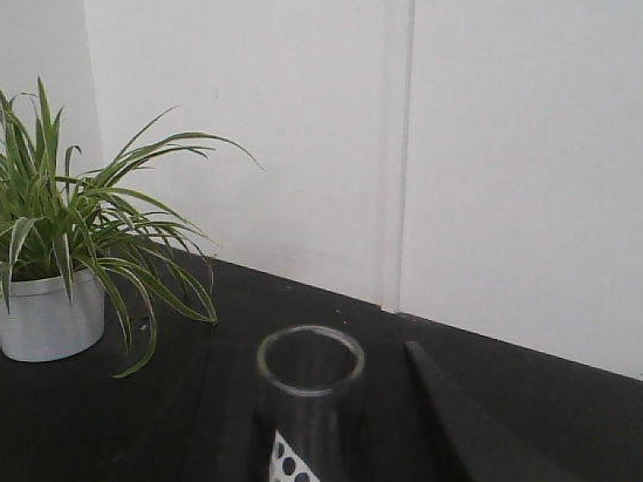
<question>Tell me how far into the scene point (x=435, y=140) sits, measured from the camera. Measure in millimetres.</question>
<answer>~833 mm</answer>
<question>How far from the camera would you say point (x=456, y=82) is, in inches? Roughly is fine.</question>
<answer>~31 in</answer>
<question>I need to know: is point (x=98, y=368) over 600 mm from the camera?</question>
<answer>yes</answer>
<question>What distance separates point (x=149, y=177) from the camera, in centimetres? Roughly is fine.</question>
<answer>~120 cm</answer>
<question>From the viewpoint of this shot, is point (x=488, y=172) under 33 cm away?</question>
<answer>no</answer>
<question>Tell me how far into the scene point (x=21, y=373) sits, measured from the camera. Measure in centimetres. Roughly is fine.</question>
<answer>~77 cm</answer>
